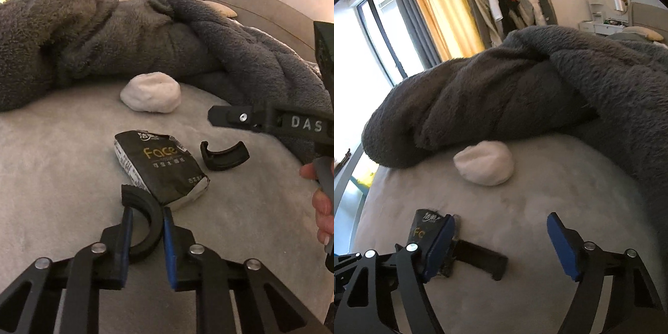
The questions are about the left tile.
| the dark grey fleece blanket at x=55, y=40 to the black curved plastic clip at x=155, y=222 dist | 19.3 centimeters. |
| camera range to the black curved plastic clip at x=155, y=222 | 10.6 centimeters. |
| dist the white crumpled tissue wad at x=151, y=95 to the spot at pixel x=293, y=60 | 26.4 centimeters. |
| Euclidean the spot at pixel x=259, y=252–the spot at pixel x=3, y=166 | 21.6 centimeters. |
